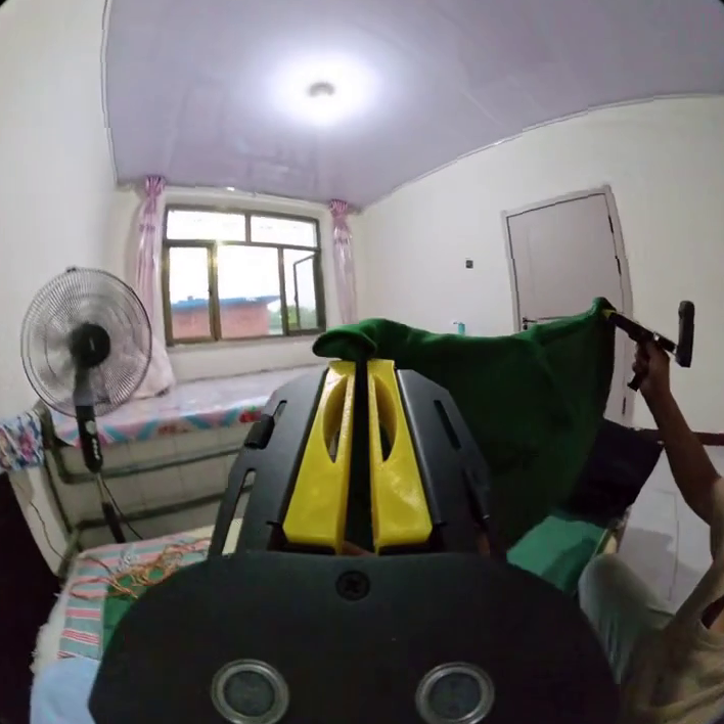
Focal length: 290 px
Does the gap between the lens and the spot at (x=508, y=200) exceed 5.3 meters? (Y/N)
N
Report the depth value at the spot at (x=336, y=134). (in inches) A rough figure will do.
around 109 inches
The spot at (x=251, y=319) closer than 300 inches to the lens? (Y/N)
Y
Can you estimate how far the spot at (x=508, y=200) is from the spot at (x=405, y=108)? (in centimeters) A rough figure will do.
around 164 centimeters
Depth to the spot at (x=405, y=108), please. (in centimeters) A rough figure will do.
around 242 centimeters
